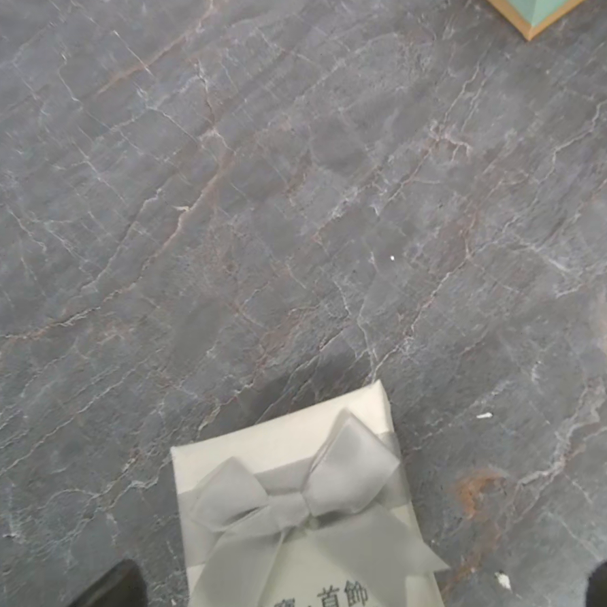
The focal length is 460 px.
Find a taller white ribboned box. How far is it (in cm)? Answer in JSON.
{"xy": [311, 561], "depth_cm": 13.3}
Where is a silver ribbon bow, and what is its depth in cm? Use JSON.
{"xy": [365, 539], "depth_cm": 13.3}
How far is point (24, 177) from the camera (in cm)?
24.5
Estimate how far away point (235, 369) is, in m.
0.20
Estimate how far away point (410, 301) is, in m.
0.19
